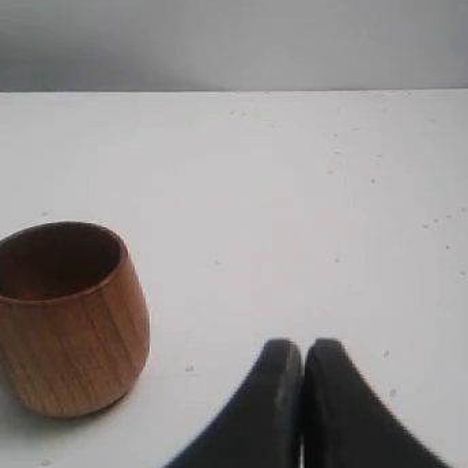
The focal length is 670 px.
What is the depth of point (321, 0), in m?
0.673
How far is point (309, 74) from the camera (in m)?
0.713
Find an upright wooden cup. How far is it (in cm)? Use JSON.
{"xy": [64, 324], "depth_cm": 29.5}
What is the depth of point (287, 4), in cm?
67.4
